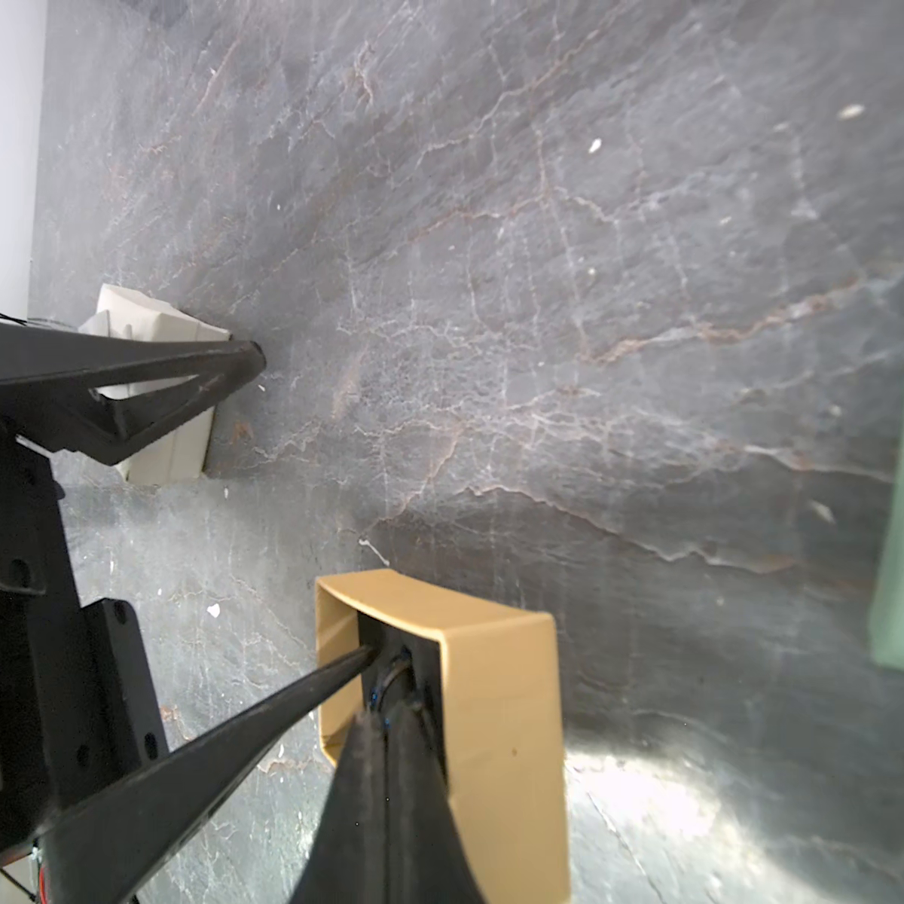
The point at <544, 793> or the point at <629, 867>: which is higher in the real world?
The point at <544, 793>

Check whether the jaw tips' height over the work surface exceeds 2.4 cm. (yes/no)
Yes

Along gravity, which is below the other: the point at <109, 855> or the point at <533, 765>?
The point at <533, 765>

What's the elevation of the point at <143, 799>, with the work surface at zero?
7.7 cm

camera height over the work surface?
12.0 cm

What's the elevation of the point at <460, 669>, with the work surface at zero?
4.7 cm

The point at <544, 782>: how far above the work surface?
3.5 cm

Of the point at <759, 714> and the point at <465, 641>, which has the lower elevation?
The point at <759, 714>

